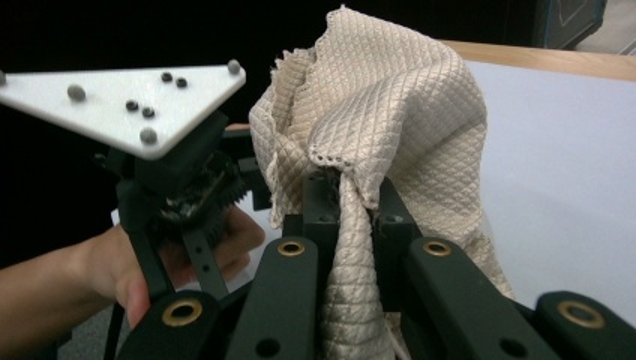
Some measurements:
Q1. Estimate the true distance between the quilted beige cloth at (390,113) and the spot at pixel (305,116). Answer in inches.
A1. 2.0

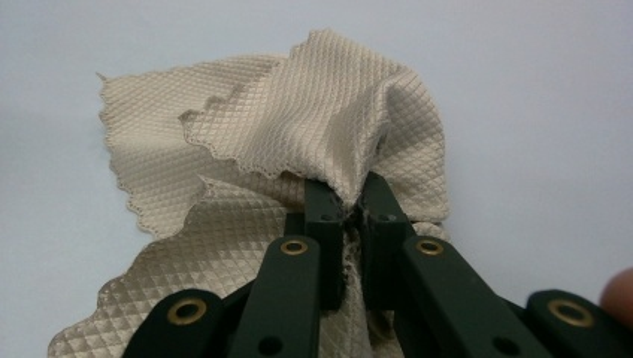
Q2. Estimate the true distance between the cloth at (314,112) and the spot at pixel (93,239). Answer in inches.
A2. 4.3

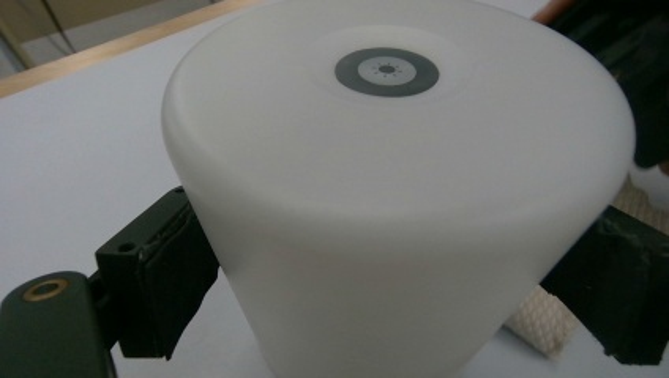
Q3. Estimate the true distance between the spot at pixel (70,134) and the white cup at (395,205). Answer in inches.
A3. 11.7

